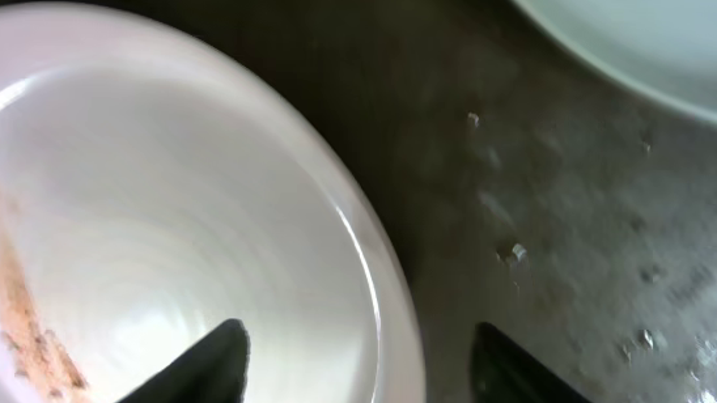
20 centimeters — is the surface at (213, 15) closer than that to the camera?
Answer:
Yep.
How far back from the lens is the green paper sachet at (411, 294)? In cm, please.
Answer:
Not in this picture.
